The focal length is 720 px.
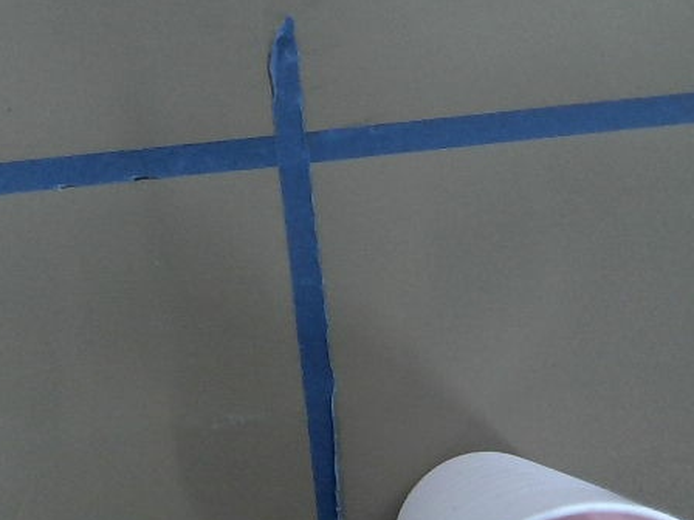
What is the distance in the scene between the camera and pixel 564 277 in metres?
0.23

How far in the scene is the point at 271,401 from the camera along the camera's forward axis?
0.22 meters

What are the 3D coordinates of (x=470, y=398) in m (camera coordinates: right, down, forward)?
(0.038, 0.043, 0.229)

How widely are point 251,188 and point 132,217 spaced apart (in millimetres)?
38

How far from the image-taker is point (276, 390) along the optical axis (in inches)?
8.81

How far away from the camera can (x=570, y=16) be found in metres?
0.23

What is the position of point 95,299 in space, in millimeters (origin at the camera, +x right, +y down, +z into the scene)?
(-77, 12, 219)

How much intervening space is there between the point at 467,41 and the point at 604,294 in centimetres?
9.2

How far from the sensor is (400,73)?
228mm

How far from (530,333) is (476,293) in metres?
0.02

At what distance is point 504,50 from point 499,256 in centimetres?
6.6

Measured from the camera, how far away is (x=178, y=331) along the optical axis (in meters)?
0.22

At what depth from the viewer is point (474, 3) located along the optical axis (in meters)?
0.23

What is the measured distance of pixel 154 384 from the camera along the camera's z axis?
0.22 meters

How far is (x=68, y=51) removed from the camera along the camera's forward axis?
220 millimetres

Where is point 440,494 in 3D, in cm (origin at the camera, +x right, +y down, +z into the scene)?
(2.5, 6.3, 19.9)

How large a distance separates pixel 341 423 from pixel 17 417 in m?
0.10
